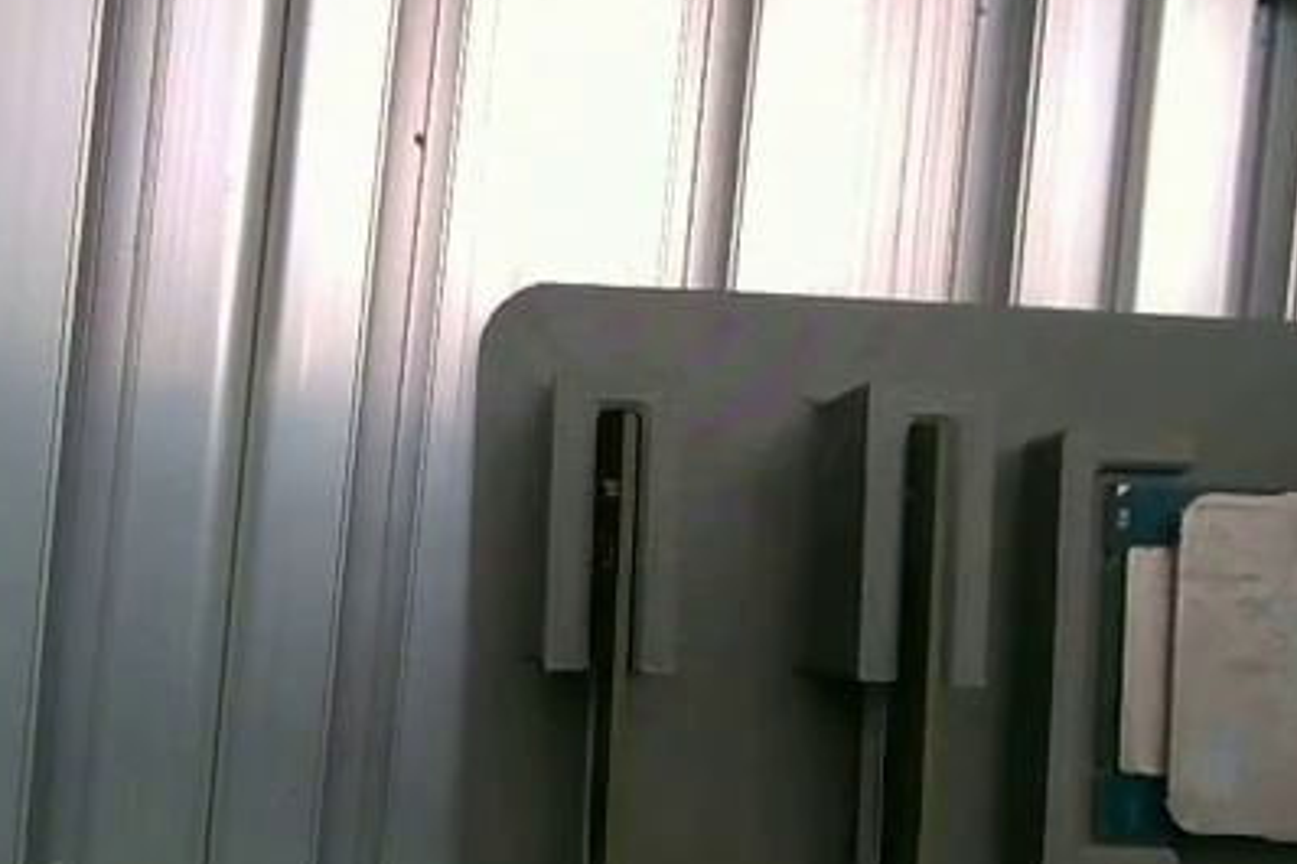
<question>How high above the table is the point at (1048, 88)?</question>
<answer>0 millimeters</answer>
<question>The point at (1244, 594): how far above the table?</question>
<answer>22 millimeters</answer>
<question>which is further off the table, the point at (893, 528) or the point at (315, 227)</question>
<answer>the point at (893, 528)</answer>
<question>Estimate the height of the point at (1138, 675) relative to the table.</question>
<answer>20 millimeters</answer>
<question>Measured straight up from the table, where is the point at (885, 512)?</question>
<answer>29 millimeters</answer>
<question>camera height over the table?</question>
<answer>177 millimeters</answer>
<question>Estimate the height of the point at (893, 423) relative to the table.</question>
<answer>29 millimeters</answer>
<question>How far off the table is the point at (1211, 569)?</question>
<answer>22 millimeters</answer>
